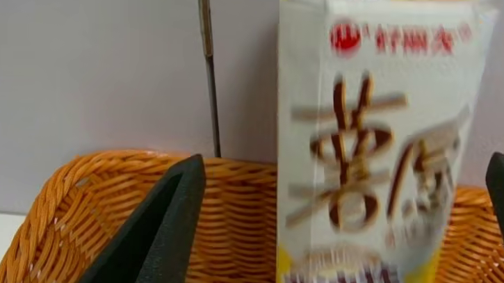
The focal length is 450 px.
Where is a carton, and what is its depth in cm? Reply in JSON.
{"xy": [383, 41], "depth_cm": 11.3}
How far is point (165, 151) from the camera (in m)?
0.270
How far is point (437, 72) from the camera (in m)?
0.119
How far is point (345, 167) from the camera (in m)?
0.130
